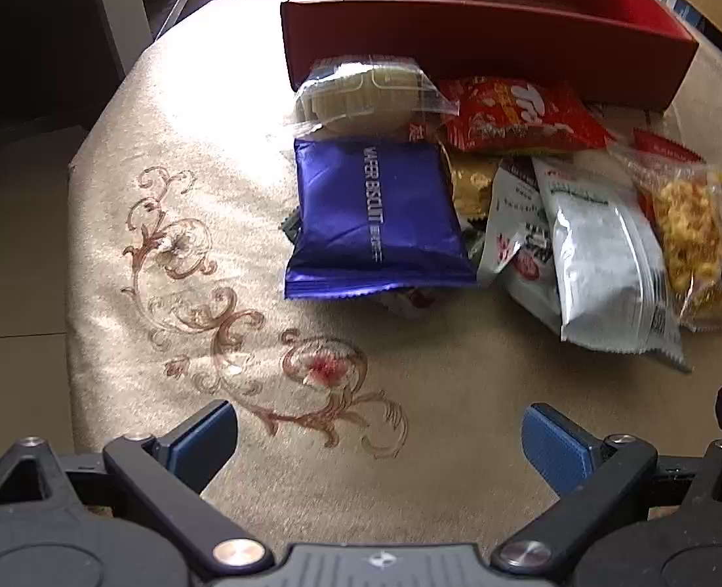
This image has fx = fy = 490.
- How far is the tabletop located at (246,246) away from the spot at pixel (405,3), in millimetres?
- Around 161 mm, point to point.
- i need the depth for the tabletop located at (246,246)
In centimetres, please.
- I'd estimate 23.5 cm.
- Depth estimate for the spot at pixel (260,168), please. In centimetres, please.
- It's about 26.2 cm away.
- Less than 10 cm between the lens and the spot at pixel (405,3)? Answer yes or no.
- no
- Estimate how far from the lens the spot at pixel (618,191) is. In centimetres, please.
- 23.3 cm from the camera.
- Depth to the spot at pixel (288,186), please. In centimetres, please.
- It's about 25.5 cm away.
